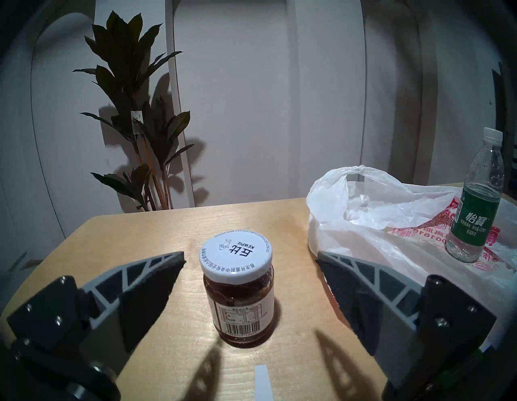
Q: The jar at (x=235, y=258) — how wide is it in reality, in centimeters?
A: 5.2
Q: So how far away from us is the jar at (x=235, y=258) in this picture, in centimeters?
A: 13.8
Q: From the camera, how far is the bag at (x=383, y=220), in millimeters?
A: 310
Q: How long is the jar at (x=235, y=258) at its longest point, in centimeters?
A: 9.7
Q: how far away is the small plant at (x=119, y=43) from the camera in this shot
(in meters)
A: 0.744
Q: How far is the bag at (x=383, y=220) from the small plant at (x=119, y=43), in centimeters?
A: 122.9
